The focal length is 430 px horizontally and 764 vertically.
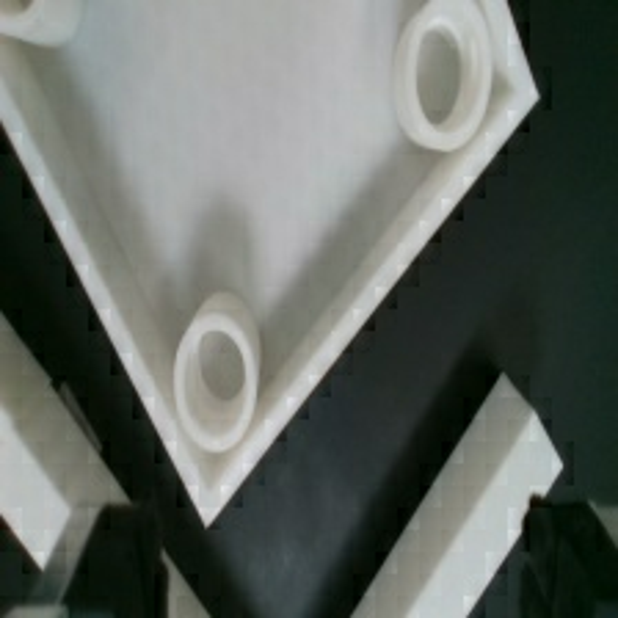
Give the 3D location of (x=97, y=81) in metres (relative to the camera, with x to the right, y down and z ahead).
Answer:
(-0.091, -0.053, 0.184)

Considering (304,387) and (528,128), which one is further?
(528,128)

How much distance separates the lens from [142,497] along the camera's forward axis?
209 mm

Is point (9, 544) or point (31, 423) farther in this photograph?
point (9, 544)

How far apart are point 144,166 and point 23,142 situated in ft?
0.144

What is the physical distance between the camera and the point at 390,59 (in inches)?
7.48

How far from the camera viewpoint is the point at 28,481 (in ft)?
0.581

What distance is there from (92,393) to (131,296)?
0.039 meters

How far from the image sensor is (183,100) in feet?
0.613

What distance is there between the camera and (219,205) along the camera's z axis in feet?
0.634

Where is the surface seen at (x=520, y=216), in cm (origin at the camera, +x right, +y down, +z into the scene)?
(9.6, -2.3, 20.3)

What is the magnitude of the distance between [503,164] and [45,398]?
214 millimetres

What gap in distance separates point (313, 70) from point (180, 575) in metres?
0.148

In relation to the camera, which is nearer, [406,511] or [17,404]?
[17,404]

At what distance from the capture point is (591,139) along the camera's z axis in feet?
0.661

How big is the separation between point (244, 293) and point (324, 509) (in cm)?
7.2

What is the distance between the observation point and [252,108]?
189mm

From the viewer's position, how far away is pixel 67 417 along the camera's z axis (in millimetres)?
199

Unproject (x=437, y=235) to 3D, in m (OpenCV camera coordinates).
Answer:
(0.057, -0.018, 0.202)

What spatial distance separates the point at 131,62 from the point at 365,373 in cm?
12.9

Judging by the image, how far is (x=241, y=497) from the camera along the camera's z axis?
0.212 meters
